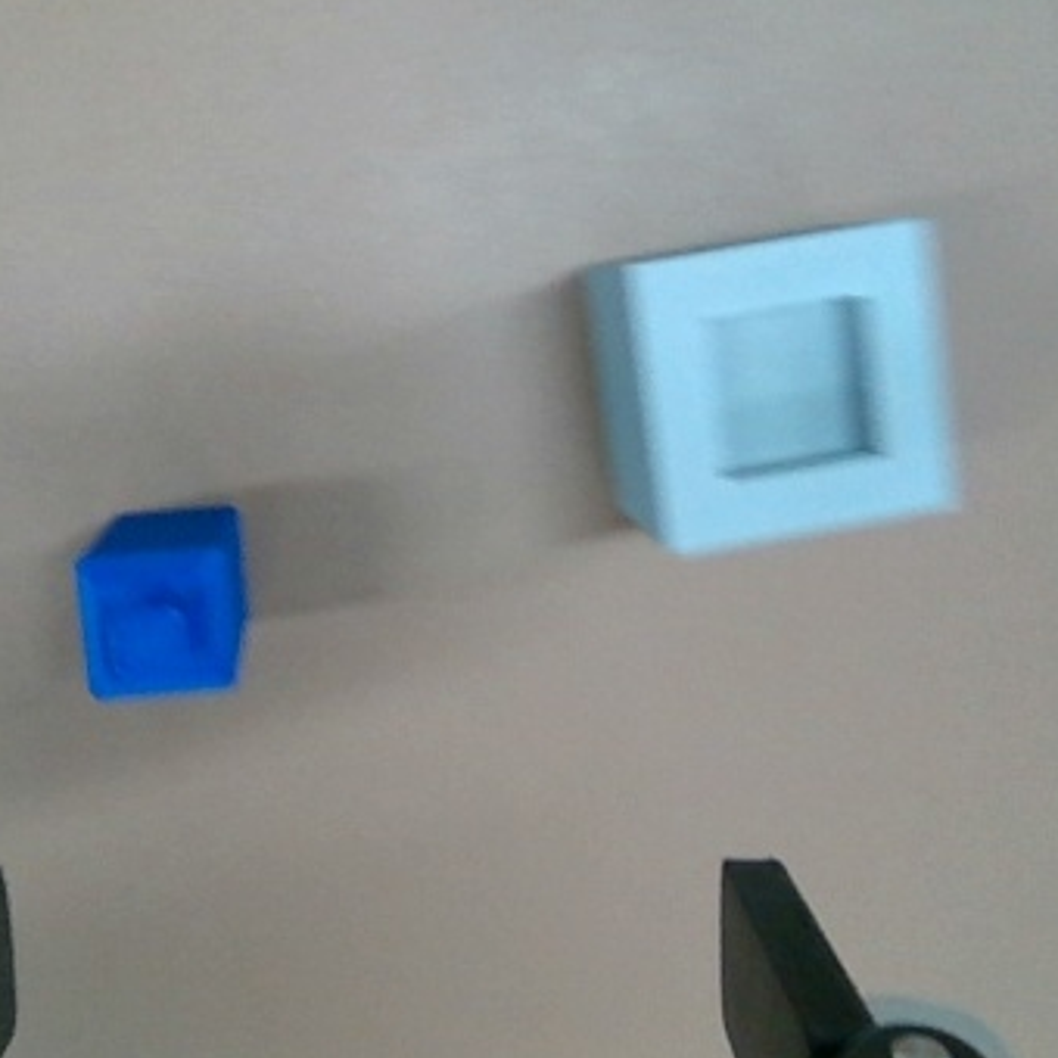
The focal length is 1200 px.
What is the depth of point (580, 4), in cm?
41.9
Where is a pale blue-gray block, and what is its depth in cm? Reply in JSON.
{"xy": [773, 393], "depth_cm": 37.8}
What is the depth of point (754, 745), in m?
0.469
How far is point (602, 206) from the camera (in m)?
0.431
